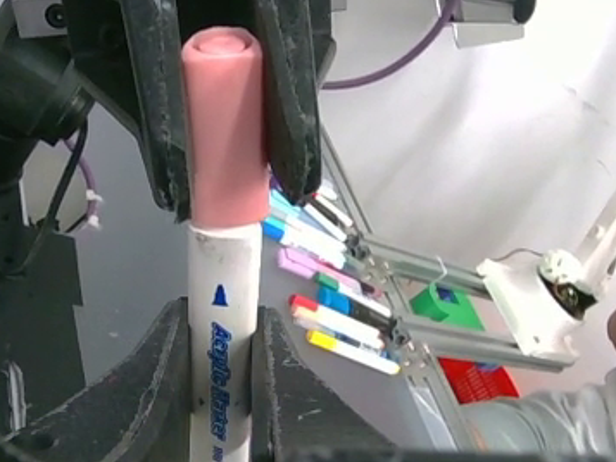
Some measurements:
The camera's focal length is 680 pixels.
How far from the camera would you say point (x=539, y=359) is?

Roughly 95.4 centimetres.

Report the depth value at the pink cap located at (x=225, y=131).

I'd estimate 10.0 centimetres.

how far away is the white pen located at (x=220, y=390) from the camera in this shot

The depth is 13.2 centimetres.

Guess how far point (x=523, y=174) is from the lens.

Estimated at 154.9 centimetres.

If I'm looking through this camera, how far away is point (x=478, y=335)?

Point (x=478, y=335) sits about 88.4 centimetres away.

